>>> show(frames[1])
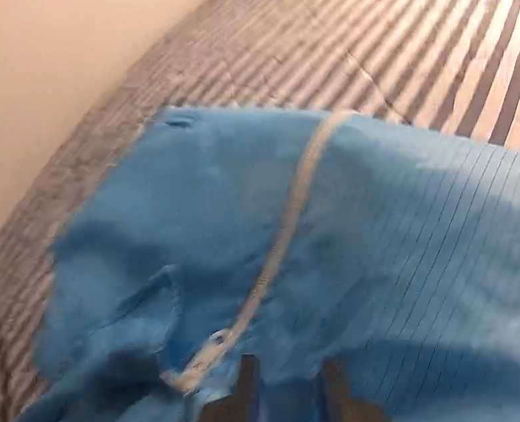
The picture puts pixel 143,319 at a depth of 21 cm.
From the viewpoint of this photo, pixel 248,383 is 10 cm away.
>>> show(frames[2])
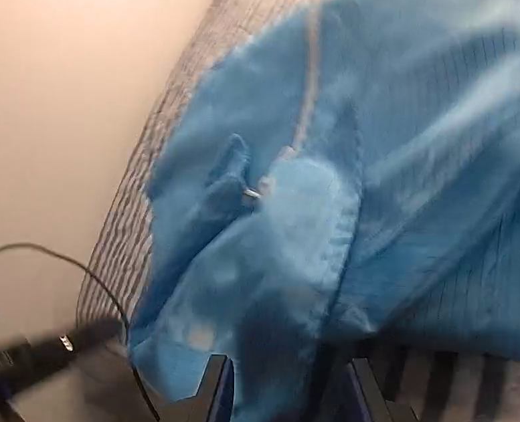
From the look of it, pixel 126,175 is 58 cm from the camera.
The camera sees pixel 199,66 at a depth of 52 cm.
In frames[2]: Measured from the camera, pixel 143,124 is 66 cm away.
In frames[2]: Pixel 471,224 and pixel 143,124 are 61 cm apart.
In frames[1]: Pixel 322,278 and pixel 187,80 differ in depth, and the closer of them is pixel 322,278.
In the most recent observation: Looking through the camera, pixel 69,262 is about 55 cm away.
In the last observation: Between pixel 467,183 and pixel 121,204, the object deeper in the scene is pixel 121,204.
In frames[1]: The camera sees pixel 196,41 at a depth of 49 cm.
